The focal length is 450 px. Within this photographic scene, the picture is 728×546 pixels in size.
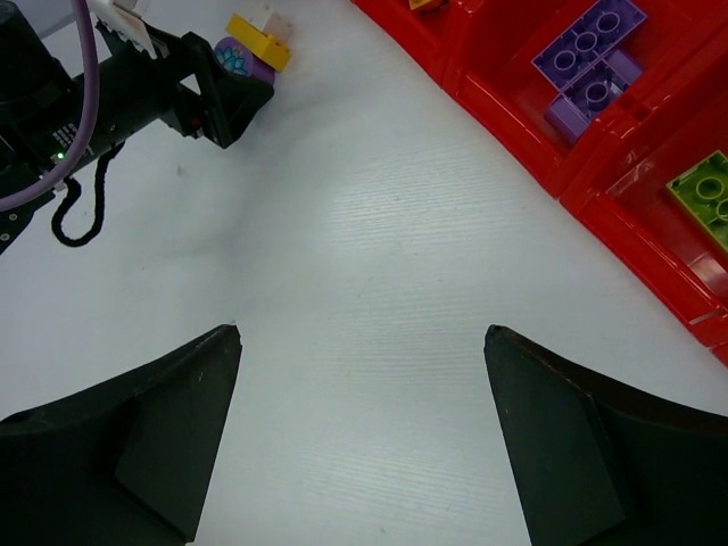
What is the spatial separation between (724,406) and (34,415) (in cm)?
33.5

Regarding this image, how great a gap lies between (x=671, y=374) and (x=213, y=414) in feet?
0.923

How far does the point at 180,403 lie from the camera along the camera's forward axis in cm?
10.4

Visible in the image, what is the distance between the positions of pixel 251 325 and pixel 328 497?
0.174 m

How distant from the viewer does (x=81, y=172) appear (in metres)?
0.606

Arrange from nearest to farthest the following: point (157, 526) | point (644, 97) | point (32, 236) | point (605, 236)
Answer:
1. point (157, 526)
2. point (644, 97)
3. point (605, 236)
4. point (32, 236)

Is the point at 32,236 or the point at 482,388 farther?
the point at 32,236

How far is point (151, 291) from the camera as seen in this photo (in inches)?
20.55

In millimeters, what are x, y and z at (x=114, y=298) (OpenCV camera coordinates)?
(-307, 34, 557)

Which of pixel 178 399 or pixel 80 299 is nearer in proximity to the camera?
pixel 178 399

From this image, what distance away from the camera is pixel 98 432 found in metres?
0.073

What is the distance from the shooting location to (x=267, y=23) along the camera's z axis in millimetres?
415

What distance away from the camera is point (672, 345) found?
277 millimetres

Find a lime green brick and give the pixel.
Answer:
(711, 193)

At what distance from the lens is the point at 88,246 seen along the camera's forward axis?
590 mm

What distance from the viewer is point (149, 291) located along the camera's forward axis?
524 mm

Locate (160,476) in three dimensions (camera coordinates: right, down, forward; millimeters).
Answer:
(-42, 43, 94)

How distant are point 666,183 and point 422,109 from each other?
184 millimetres
